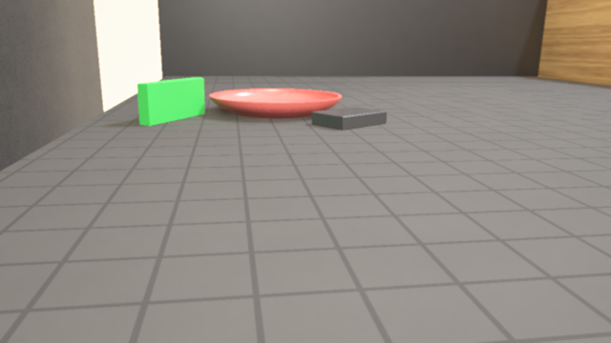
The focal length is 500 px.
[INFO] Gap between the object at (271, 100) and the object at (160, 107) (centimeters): 0.8
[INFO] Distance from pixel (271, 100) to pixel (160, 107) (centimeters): 22.5
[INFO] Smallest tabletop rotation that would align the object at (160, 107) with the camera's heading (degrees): 23
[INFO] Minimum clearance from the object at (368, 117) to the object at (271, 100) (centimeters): 2.1
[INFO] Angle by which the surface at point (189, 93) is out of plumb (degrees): 0
